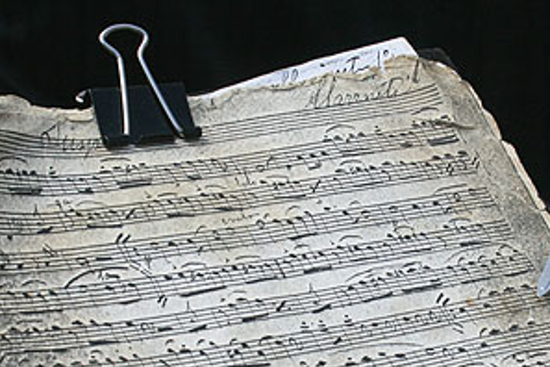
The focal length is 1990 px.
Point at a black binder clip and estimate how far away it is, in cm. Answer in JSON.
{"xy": [139, 102], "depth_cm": 61.2}
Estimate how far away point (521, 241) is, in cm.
61.3
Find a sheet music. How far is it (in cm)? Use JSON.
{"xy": [275, 304], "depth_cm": 57.6}
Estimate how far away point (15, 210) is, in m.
0.581
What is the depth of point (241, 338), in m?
0.568
